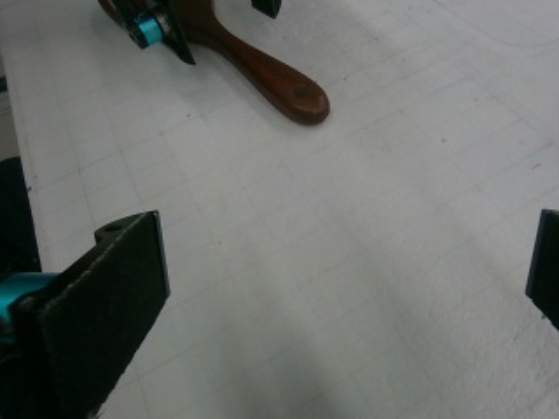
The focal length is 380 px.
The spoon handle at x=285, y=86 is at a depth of 20.4 centimeters.
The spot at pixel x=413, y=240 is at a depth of 16.2 centimeters.
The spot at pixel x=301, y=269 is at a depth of 16.2 centimeters.
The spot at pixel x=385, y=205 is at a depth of 17.2 centimeters.
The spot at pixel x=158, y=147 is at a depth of 21.0 centimeters.
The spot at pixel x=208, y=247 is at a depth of 17.4 centimeters.
